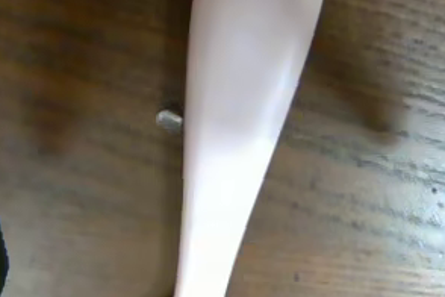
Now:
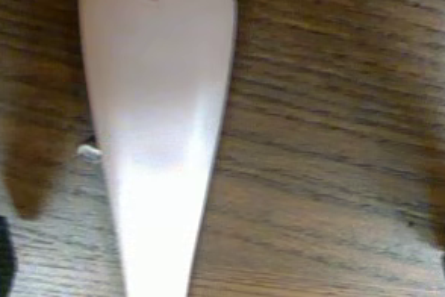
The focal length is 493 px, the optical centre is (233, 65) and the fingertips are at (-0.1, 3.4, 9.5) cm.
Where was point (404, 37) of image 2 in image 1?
out of view
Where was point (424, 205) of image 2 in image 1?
out of view
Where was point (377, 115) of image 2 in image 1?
[416, 87]
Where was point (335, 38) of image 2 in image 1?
[394, 19]
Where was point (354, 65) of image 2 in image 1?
[406, 43]
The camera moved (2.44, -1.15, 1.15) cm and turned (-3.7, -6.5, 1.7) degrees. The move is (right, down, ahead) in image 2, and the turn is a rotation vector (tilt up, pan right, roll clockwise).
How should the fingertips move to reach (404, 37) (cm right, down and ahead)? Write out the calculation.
Match in image 1: out of view, so can't triangulate
Depth by eye ≈ 7.6 cm
Right of the camera = (x − centre x) × depth / focal length = (404 − 233) × 7.6 / 493 = 2.6 cm
Down from the camera = (y − centre y) × depth / focal length = (37 − 65) × 7.6 / 493 = -0.4 cm
From the fingertips = (right, down, depth) − fingertips = (2.6, -0.4, 7.6) − (-0.1, 3.4, 9.5) = (2.7, -3.8, -1.9) cm
Would the fingertips close on that exact spot? no
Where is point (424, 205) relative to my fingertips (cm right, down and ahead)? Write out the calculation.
Match in image 1: out of view, so can't triangulate
Depth by eye ≈ 9.4 cm
Right of the camera = (x − centre x) × depth / focal length = (424 − 233) × 9.4 / 493 = 3.6 cm
Down from the camera = (y − centre y) × depth / focal length = (205 − 65) × 9.4 / 493 = 2.7 cm
From the fingertips = (right, down, depth) − fingertips = (3.6, 2.7, 9.4) − (-0.1, 3.4, 9.5) = (3.7, -0.7, -0.1) cm
Would the fingertips close on that exact spot? maybe
